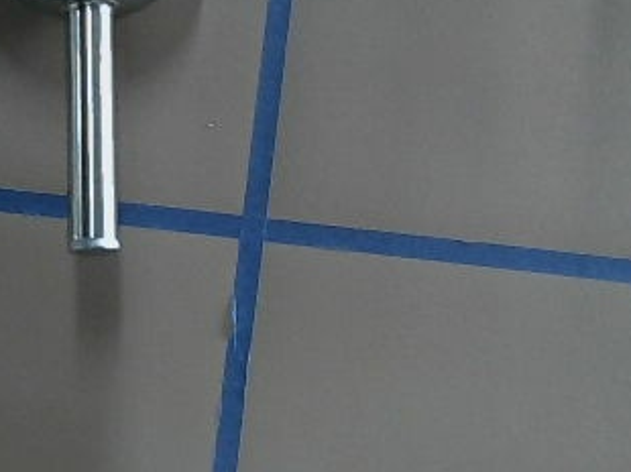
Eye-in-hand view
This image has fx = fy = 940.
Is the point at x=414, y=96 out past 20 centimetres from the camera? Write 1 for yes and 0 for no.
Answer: 1
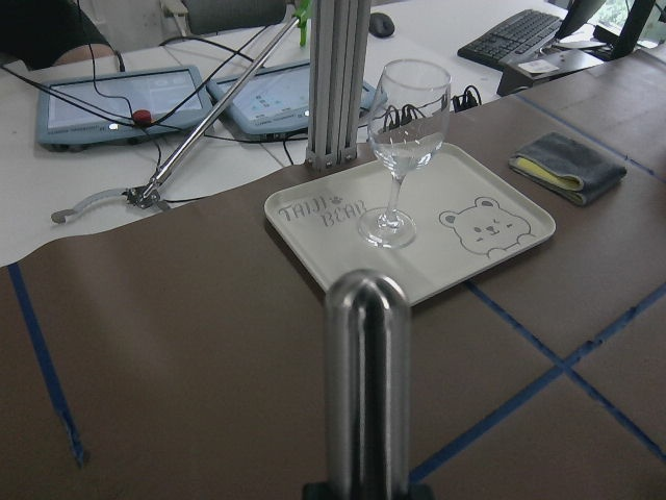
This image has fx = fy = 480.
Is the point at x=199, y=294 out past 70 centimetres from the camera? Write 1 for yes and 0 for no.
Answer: 0
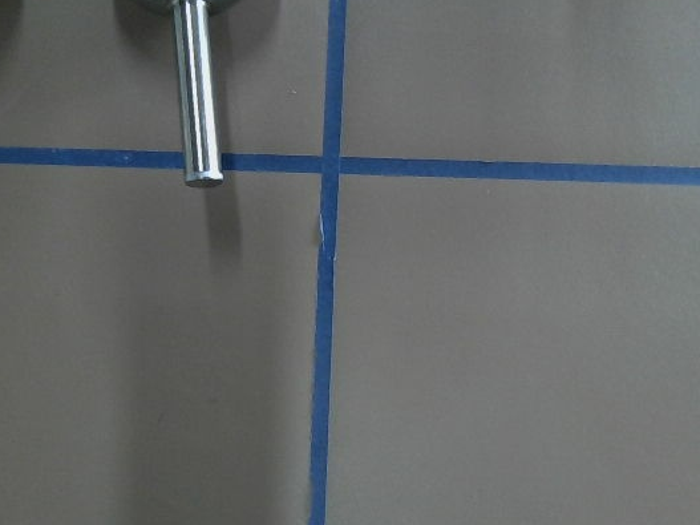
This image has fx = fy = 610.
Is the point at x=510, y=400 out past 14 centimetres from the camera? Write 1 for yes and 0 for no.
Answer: 1
